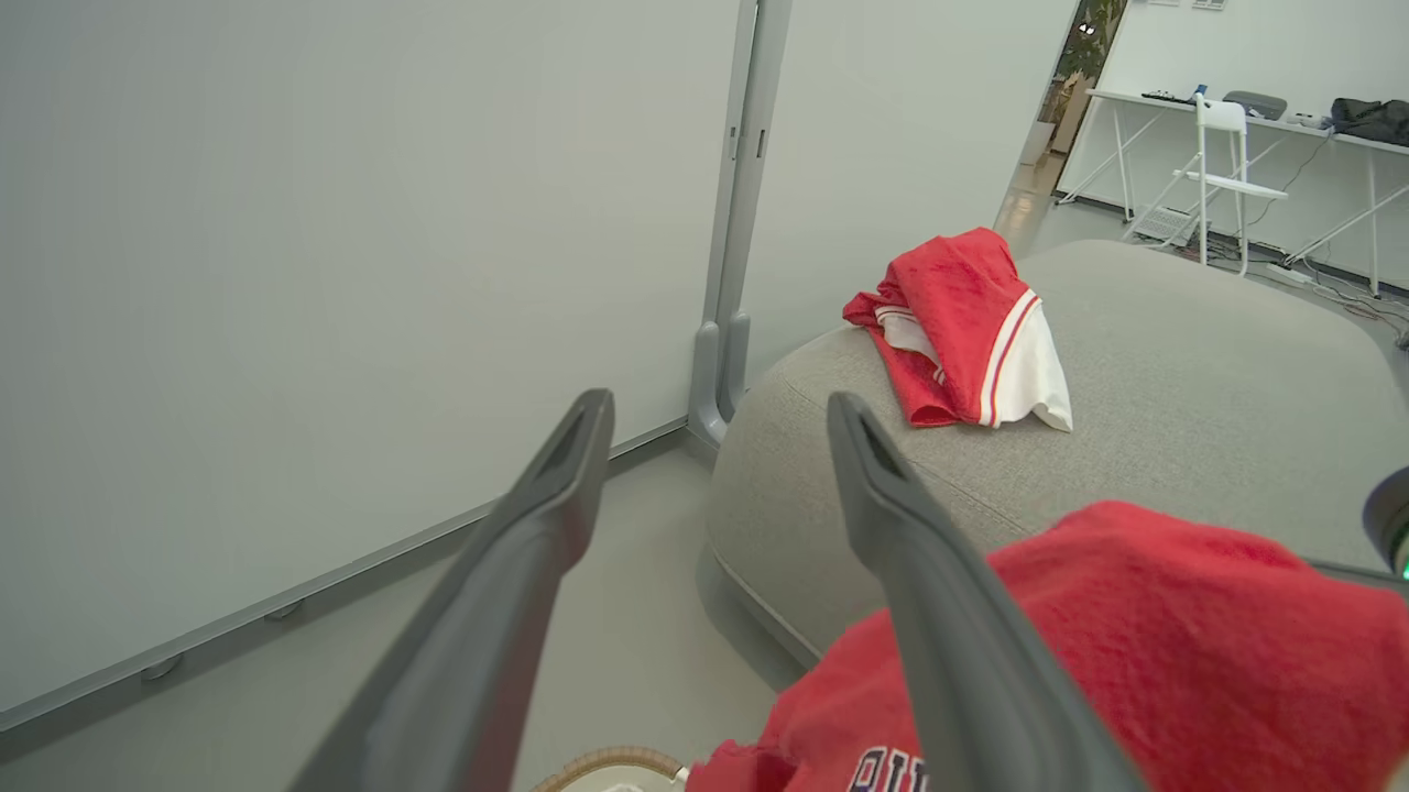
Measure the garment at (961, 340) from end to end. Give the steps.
True size ≈ 17.1 cm
Opposite edges: (908, 252), (1010, 421)
Size in pixels = √((1010 - 908)² + (421 - 252)²) = 197 px
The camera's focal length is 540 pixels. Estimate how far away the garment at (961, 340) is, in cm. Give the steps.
Distance = focal length × true size / size in pixels = 540 × 17.1 / 197 = 46.9 cm
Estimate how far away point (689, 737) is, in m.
0.52
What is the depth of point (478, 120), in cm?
45.2
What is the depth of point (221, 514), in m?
0.45
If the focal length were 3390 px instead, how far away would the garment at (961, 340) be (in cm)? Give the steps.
Distance = focal length × true size / size in pixels = 3390 × 17.1 / 197 = 294.3 cm
